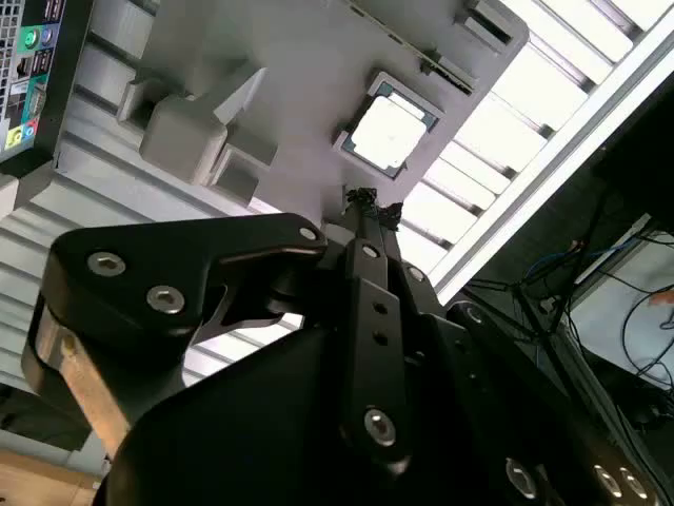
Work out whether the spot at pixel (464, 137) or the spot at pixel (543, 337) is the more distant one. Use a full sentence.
Of the spot at pixel (464, 137) and the spot at pixel (543, 337), the one sitting further away is the spot at pixel (543, 337).
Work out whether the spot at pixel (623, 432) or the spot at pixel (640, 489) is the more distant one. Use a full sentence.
Of the spot at pixel (623, 432) and the spot at pixel (640, 489), the one sitting further away is the spot at pixel (623, 432).
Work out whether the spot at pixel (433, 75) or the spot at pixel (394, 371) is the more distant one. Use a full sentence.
Of the spot at pixel (433, 75) and the spot at pixel (394, 371), the one sitting further away is the spot at pixel (433, 75).
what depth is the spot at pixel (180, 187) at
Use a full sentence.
From where the picture was taken, the spot at pixel (180, 187) is about 0.347 metres away.
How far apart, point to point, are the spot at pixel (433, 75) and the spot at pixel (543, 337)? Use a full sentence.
The 3D distance between the spot at pixel (433, 75) and the spot at pixel (543, 337) comes to 1.012 metres.
